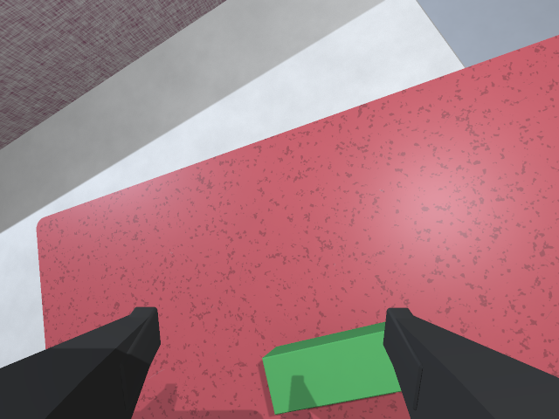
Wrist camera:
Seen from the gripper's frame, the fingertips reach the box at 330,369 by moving 0.041 m to the right, 0.127 m down and 0.129 m forward.
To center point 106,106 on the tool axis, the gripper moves 0.198 m to the left and 0.062 m up.
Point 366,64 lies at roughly 0.329 m from the camera.
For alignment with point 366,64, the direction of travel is right.
